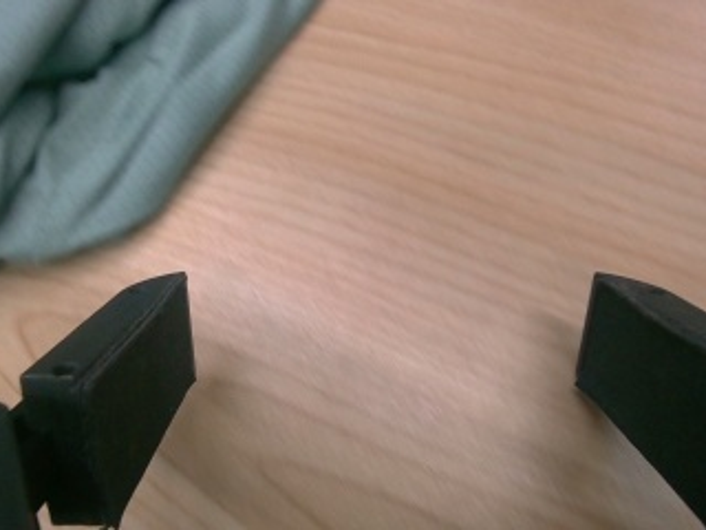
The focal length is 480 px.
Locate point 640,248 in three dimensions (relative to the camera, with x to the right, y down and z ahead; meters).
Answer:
(0.073, -0.004, 0.122)

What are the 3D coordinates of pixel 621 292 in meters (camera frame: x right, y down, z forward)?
(0.045, 0.005, 0.082)

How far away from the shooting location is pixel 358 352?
0.386ft

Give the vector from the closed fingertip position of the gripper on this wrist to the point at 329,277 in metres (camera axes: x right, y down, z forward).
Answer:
(-0.013, -0.003, 0.013)

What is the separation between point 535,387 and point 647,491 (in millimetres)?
30

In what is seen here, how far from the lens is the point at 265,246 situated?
13.0 centimetres

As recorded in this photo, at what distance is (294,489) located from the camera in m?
0.108

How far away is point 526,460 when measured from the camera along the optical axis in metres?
0.107

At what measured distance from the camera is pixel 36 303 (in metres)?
0.130

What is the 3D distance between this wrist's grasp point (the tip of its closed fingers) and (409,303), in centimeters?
1.3

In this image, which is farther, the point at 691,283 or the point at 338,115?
the point at 338,115

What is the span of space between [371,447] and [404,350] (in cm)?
2.4

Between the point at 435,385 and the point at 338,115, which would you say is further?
the point at 338,115

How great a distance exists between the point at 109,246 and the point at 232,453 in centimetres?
6.7

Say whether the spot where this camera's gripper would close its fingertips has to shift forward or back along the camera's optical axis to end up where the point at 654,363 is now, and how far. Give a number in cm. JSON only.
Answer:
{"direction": "back", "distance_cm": 3.8}

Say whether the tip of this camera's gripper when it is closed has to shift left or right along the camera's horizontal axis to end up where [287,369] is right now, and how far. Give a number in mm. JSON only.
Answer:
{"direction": "left", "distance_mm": 23}

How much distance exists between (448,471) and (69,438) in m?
0.078

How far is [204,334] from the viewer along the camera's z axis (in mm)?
123

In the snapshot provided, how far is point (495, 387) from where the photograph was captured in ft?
0.371

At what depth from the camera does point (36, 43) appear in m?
0.146

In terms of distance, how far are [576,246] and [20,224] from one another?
153mm

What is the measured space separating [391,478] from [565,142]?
0.102 metres

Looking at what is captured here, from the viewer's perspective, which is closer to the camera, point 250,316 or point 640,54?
point 250,316

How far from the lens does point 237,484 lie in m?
0.110

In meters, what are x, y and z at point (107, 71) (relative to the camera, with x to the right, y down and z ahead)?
(-0.079, -0.062, 0.151)
